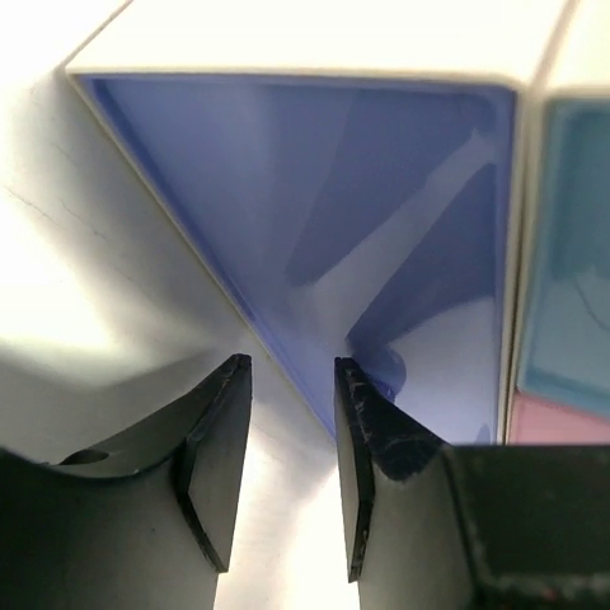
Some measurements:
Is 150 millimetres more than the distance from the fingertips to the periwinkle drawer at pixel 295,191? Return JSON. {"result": true}
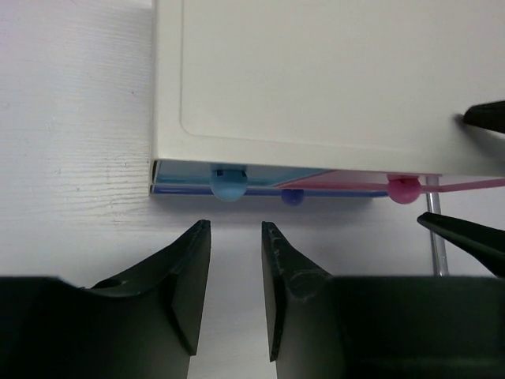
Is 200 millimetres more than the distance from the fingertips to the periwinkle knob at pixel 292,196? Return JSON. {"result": true}
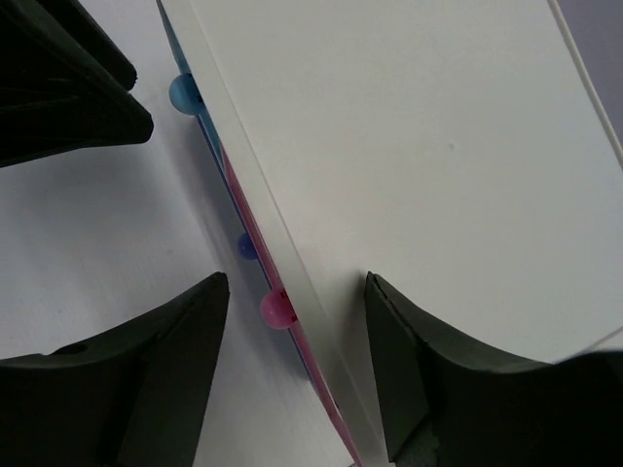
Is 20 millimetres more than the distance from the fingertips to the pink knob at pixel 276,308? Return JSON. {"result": false}
